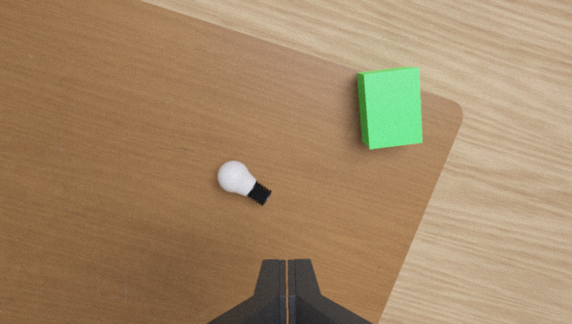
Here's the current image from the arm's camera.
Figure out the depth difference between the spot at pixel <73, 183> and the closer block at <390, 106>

Roughly 0.034m farther from the camera.

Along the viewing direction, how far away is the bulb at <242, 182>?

Estimated at 0.245m.

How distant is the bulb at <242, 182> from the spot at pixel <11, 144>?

That's roughly 0.146m.

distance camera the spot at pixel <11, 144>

The depth is 0.256m.

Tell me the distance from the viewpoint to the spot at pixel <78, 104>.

It's 0.250m away.

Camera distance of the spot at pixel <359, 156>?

I'd estimate 0.259m.

